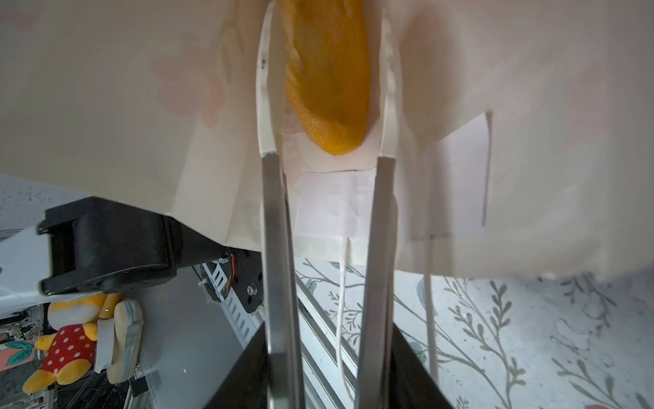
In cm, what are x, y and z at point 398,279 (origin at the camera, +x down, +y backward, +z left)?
(5.2, -18.5, -5.4)

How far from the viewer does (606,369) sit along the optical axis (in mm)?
120

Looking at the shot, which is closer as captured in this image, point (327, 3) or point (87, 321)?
point (327, 3)

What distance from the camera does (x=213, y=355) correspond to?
1.176 ft

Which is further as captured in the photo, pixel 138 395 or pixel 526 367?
pixel 138 395

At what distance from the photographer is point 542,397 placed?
0.135m

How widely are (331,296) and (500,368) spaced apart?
0.415 feet

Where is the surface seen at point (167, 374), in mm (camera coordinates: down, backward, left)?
(297, -469, 298)

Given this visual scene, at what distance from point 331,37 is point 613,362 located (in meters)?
0.208

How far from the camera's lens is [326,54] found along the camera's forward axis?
0.436 feet

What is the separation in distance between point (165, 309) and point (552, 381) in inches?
21.70

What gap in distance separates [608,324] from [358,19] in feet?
0.630

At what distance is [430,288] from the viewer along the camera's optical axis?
0.169 metres

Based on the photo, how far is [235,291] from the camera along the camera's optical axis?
303 mm

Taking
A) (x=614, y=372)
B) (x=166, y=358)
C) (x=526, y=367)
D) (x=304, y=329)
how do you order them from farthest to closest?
(x=166, y=358), (x=304, y=329), (x=526, y=367), (x=614, y=372)

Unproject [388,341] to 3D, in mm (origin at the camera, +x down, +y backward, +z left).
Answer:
(38, -73, -18)

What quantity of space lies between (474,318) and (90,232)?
0.971ft

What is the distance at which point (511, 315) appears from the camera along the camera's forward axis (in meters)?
0.142

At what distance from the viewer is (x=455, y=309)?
161 millimetres

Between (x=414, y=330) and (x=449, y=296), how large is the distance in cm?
3.7

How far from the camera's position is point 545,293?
0.133 metres

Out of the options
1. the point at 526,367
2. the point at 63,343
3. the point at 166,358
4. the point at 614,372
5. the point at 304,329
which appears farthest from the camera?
the point at 63,343

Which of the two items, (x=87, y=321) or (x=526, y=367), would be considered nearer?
(x=526, y=367)
